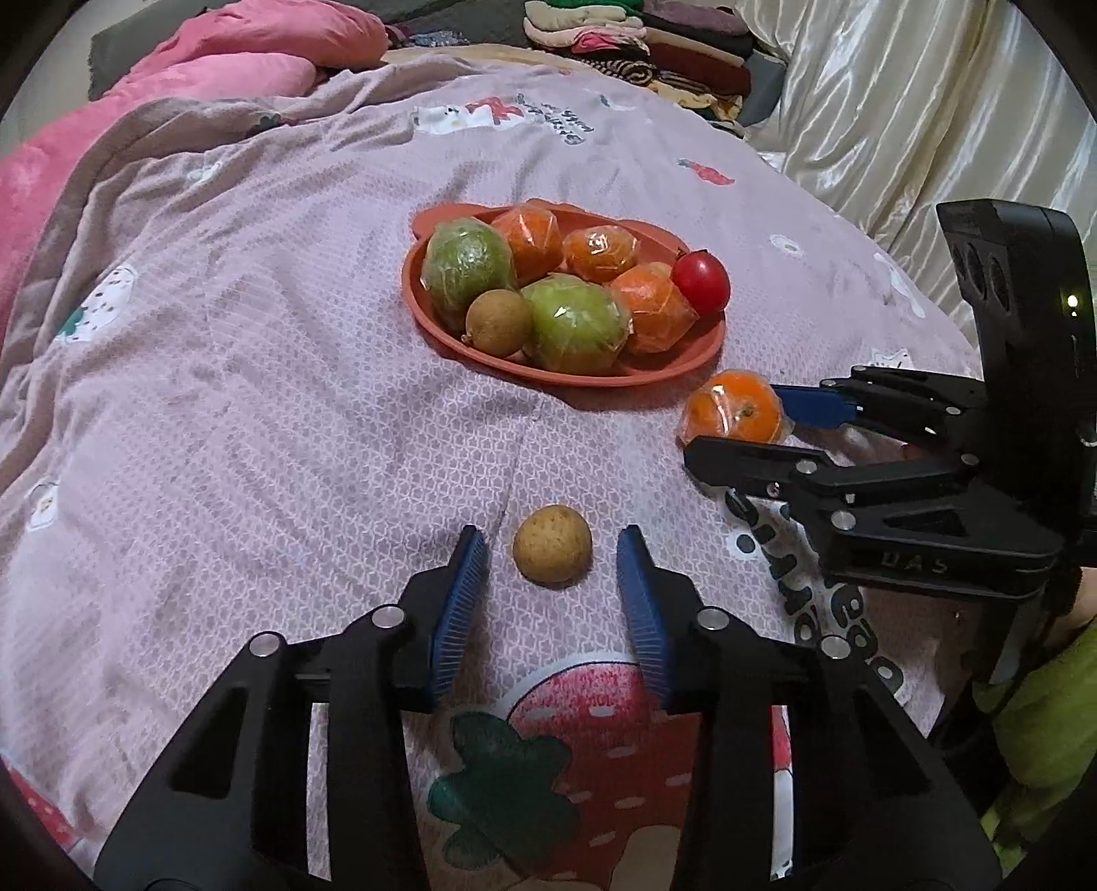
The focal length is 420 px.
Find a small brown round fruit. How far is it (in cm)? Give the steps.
Pixel: (552, 544)
Edges: (552, 504), (552, 589)
Span in the image = 589 − 504 = 85 px
Real span ≈ 2.6 cm
Distance = focal length × real span / span in the image = 420 × 2.6 / 85 = 12.8 cm
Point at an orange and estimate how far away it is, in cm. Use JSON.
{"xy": [733, 410], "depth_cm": 14.7}
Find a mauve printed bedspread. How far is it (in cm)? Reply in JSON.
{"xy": [240, 410], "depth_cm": 13.0}
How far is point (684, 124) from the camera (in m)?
0.51
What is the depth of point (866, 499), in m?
0.10
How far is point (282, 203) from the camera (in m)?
0.20
